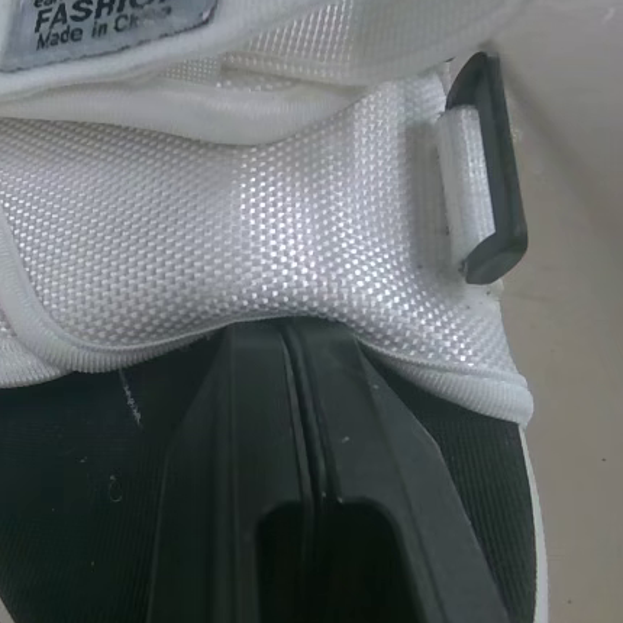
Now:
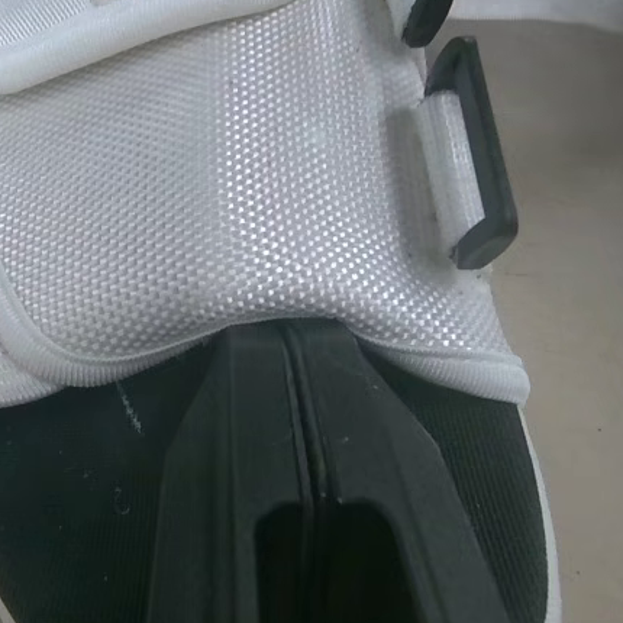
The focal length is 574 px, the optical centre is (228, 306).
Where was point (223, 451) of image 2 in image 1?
on the gripper
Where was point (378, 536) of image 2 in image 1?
on the gripper
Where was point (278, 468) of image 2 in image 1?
on the gripper
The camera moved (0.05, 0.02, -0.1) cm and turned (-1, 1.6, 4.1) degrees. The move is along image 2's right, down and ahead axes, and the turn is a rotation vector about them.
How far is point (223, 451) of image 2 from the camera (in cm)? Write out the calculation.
Match in image 1: it moves with the camera, so can't triangulate
Estimated depth ≈ 6.1 cm
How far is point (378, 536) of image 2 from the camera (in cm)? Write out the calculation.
Match in image 1: it moves with the camera, so can't triangulate
Estimated depth ≈ 5.5 cm
